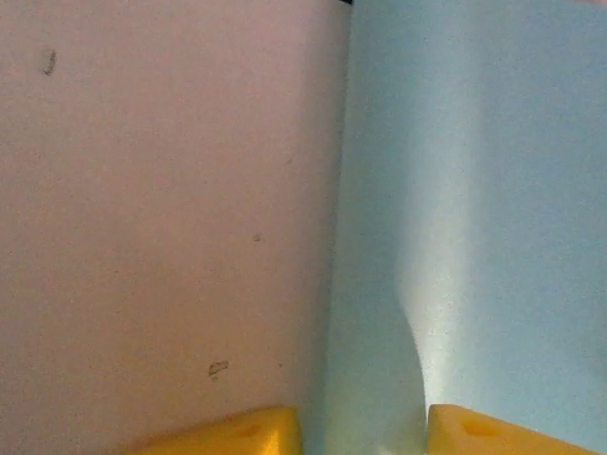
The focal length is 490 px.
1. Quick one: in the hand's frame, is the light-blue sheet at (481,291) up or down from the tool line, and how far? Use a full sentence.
In the gripper frame, the vertical correction needed to align with the light-blue sheet is 16 mm up.
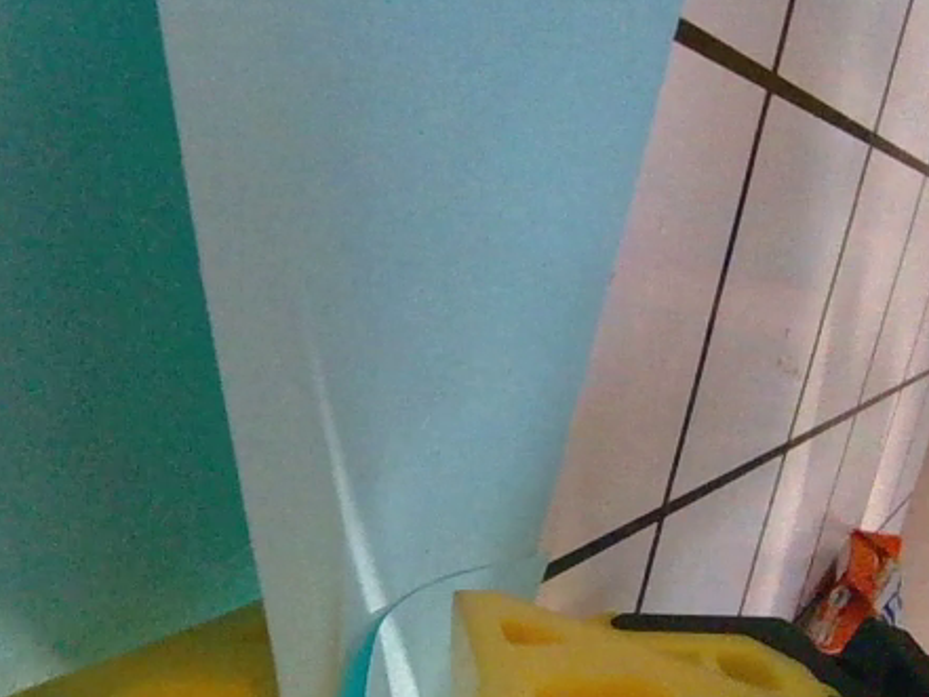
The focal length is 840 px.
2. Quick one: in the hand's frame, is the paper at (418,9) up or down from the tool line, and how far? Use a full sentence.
In the gripper frame, the vertical correction needed to align with the paper at (418,9) is 63 mm up.
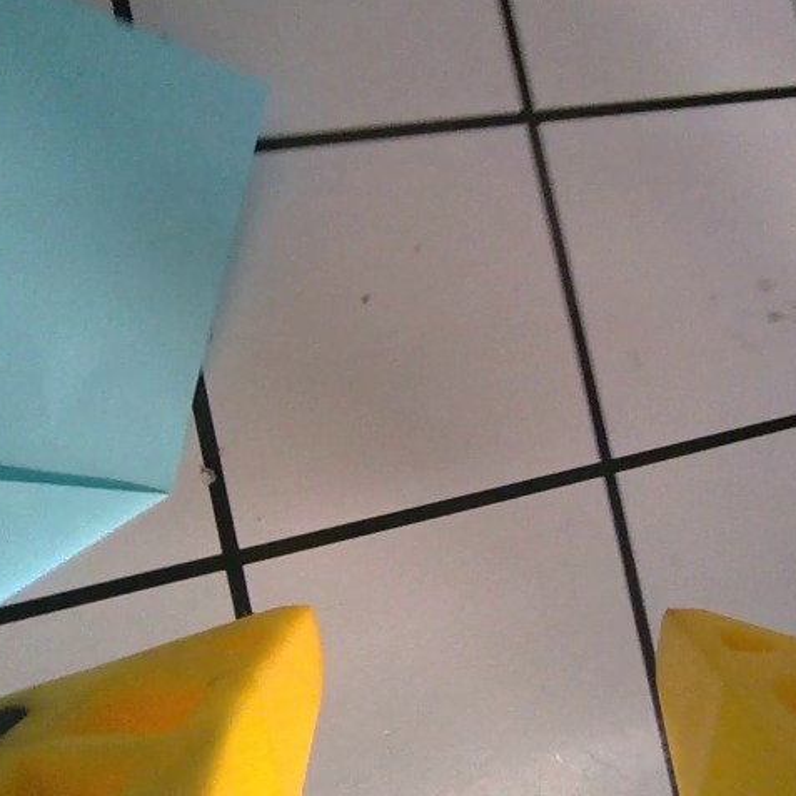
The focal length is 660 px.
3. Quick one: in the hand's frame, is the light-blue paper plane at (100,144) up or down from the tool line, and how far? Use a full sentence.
In the gripper frame, the vertical correction needed to align with the light-blue paper plane is 57 mm up.
